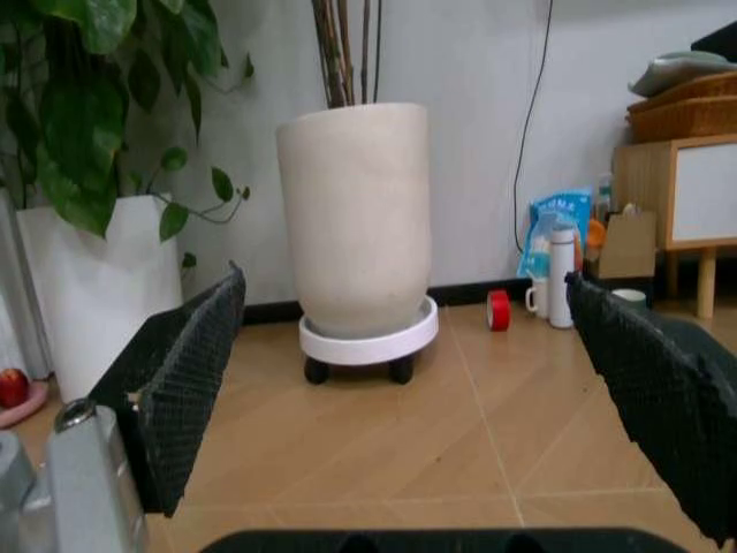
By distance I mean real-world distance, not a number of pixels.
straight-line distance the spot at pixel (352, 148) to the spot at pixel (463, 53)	69 cm
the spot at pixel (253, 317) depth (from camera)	146 cm
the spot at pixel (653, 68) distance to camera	105 cm
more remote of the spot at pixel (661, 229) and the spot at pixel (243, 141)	the spot at pixel (243, 141)
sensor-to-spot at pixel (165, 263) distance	109 cm
